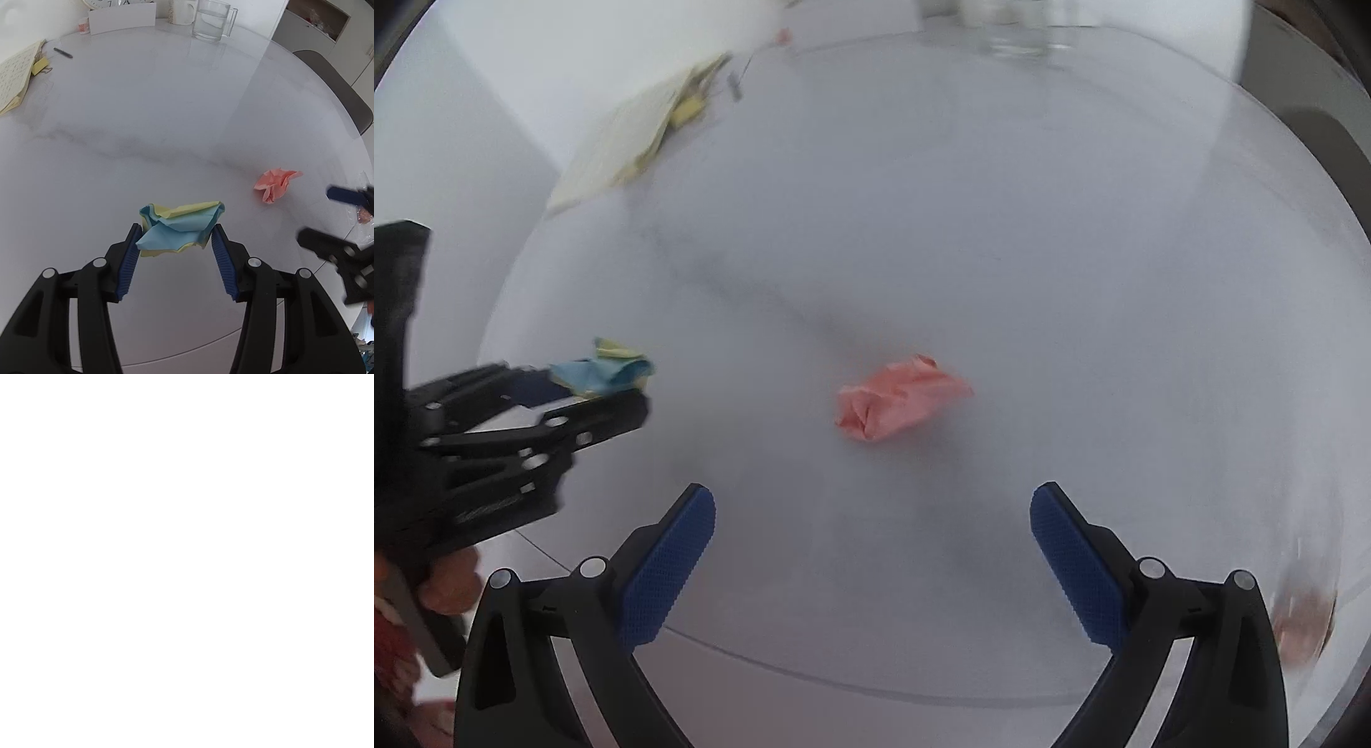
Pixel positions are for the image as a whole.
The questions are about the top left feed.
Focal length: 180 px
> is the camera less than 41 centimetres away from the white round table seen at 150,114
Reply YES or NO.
YES
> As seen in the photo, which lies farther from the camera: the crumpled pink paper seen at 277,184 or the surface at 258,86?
The surface at 258,86
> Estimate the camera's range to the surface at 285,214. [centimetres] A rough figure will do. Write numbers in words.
Nineteen centimetres
